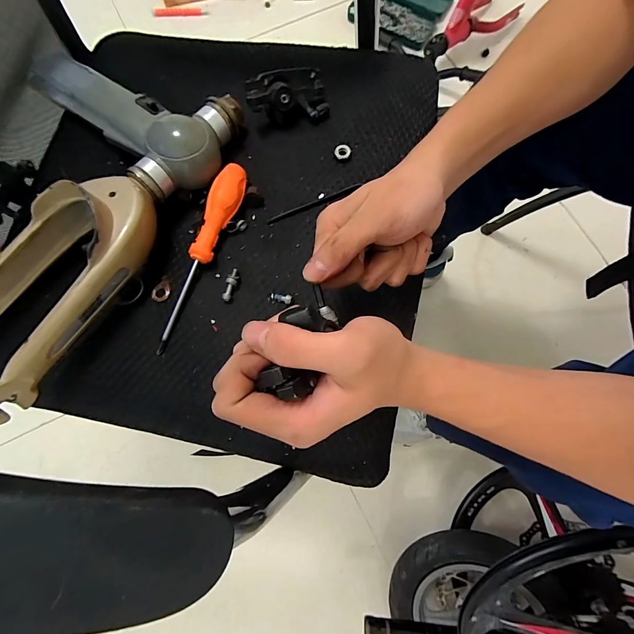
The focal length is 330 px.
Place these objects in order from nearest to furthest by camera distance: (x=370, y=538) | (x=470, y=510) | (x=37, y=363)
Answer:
(x=37, y=363) → (x=470, y=510) → (x=370, y=538)

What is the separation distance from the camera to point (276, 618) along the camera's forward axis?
0.656 metres

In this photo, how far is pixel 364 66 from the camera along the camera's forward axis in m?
0.395

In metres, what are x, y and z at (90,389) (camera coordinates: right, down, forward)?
(-0.210, 0.067, 0.301)

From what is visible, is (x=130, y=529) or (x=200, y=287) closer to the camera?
(x=130, y=529)

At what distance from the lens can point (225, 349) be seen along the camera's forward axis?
1.020 feet

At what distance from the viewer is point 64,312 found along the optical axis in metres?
0.274

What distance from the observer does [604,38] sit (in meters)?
0.245

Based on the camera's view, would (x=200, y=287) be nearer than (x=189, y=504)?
No

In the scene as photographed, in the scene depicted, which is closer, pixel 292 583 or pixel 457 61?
pixel 292 583

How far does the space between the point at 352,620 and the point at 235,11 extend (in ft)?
5.343

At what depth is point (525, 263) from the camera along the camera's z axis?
835mm

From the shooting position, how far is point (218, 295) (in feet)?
1.076

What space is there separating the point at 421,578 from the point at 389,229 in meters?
0.659

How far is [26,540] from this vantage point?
10.2 cm

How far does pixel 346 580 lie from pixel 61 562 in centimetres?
78.3

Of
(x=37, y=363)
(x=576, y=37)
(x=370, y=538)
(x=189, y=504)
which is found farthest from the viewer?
(x=370, y=538)

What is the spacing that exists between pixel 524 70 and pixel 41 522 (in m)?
0.366

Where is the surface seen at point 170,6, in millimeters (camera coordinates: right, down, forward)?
(-445, -941, 1018)

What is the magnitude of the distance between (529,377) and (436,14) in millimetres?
1226

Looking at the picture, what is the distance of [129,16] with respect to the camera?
3.323ft

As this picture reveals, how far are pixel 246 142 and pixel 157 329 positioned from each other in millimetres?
229

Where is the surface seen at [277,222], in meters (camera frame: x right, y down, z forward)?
(-0.042, -0.098, 0.347)
